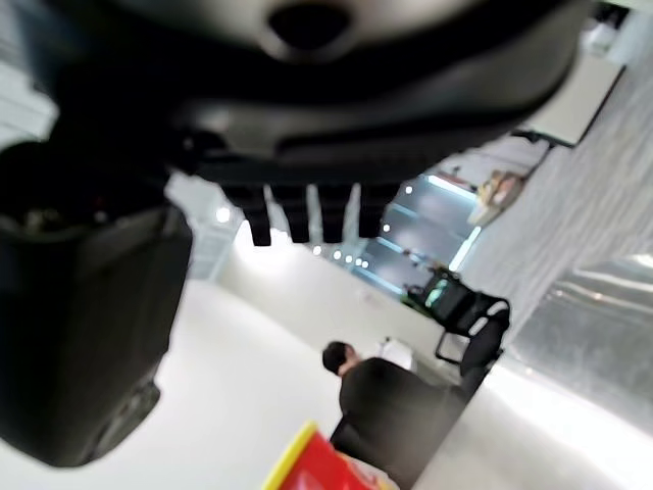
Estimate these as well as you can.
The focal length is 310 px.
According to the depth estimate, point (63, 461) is 3 inches from the camera.
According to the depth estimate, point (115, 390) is 3 inches from the camera.
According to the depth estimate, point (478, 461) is 15 inches from the camera.
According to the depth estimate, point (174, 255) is 3 inches from the camera.
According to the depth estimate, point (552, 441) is 11 inches from the camera.
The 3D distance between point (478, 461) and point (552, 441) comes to 6 inches.
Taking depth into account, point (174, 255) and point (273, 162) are 1 inch apart.
